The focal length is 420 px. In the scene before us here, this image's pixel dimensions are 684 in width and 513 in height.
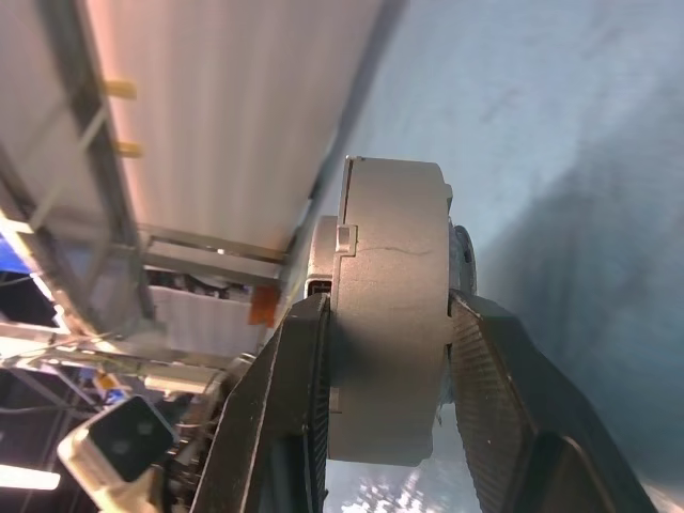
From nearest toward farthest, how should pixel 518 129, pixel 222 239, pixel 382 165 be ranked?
1. pixel 382 165
2. pixel 518 129
3. pixel 222 239

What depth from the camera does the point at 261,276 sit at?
1162mm

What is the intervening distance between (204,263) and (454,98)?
972 millimetres

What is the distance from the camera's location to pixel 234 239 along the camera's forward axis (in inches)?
42.24

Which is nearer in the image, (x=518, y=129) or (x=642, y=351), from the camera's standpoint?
(x=642, y=351)

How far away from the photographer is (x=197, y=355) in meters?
1.092

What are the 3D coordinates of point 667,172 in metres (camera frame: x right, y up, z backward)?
(0.096, 0.025, -0.122)

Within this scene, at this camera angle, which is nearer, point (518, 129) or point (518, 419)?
point (518, 419)

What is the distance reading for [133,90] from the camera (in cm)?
74.8

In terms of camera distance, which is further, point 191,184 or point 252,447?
point 191,184

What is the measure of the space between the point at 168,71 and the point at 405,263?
76.7 centimetres

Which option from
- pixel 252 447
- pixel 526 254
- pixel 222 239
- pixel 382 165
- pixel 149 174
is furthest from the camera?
pixel 222 239

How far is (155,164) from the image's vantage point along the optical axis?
88.5 cm

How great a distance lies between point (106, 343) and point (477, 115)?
0.956 meters

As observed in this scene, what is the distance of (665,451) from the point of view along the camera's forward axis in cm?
10.4

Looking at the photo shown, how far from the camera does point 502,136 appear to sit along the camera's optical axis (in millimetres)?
209

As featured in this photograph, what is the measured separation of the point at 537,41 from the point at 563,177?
80 mm

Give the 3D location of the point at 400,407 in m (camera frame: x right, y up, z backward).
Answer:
(0.014, -0.033, -0.092)

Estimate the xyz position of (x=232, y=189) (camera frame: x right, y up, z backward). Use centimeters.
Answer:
(-23.1, 15.0, -93.1)

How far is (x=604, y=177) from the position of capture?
14.3 centimetres

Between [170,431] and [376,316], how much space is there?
0.231 metres

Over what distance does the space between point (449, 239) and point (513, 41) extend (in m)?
0.174

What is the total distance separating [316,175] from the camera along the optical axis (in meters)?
0.881
